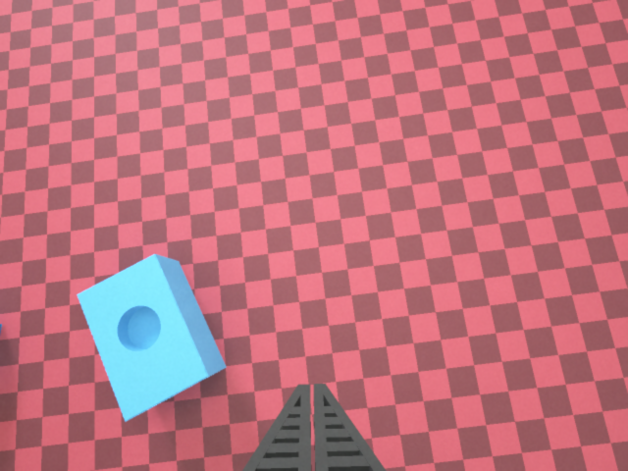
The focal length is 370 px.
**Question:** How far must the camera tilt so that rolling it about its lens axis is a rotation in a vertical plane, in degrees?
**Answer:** 78

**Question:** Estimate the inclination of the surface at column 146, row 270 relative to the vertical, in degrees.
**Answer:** 90

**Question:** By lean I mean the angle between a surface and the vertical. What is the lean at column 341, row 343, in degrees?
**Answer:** 90

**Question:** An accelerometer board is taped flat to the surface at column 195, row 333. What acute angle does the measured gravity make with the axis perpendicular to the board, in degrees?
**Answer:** 90

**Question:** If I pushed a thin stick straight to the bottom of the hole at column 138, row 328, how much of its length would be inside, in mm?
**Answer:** 9

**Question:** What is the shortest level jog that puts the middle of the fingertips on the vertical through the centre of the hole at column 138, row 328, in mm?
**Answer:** 83

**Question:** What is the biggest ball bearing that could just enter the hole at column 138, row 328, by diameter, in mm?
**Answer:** 20

